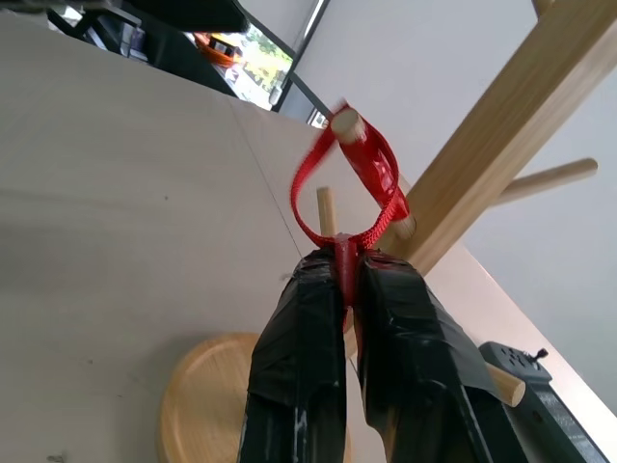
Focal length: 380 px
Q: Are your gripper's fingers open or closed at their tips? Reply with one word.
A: Closed
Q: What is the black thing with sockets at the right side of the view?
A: A power strip
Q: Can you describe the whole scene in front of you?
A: My black-covered gripper is in front of a wooden stand with pegs sticking out, and a red loop of strap is at my fingertips, around one of the pegs. The stand rises from a pale tabletop, with a round wooden piece at its foot and a black power strip off to the right. Behind it are a plain light wall and a bright window, and the view is tilted.
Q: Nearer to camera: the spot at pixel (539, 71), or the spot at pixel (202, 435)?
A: Between the spot at pixel (539, 71) and the spot at pixel (202, 435), the one more in the foreground is the spot at pixel (539, 71).
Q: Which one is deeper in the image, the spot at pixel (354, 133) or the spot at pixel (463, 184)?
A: Between the spot at pixel (463, 184) and the spot at pixel (354, 133), the one lying at greater depth is the spot at pixel (463, 184).
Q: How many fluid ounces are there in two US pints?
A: Two US pints make 32 US fluid ounces.
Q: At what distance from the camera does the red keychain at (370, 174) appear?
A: The distance from the camera to the red keychain at (370, 174) is 9.2 centimeters.
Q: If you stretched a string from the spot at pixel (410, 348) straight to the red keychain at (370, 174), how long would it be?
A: The spot at pixel (410, 348) and the red keychain at (370, 174) are 4.5 centimeters apart.
